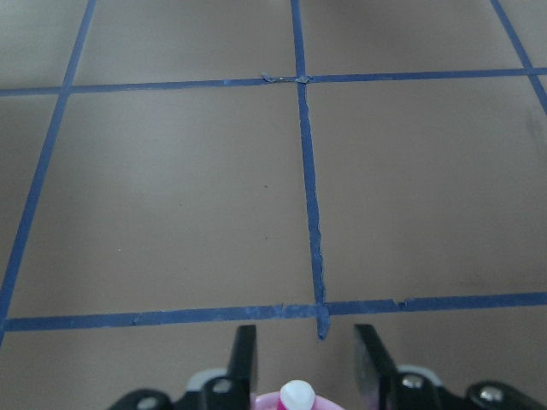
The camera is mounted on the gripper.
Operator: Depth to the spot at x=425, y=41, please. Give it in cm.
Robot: The camera is 44.7 centimetres from the spot at x=425, y=41.
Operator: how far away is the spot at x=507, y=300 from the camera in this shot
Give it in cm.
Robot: About 30.2 centimetres.
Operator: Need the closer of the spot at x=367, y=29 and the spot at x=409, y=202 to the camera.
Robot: The closer one is the spot at x=409, y=202.
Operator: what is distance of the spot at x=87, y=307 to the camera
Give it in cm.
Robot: It's about 30.3 centimetres away.
